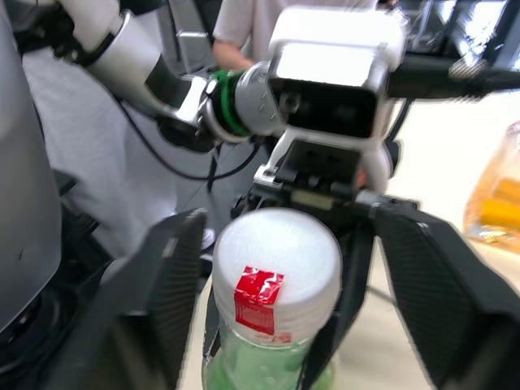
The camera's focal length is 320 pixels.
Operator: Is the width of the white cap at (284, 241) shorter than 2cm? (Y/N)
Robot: N
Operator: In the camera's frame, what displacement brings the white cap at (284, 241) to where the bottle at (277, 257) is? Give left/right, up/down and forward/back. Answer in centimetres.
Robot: left by 0.3; down by 0.4; back by 0.6
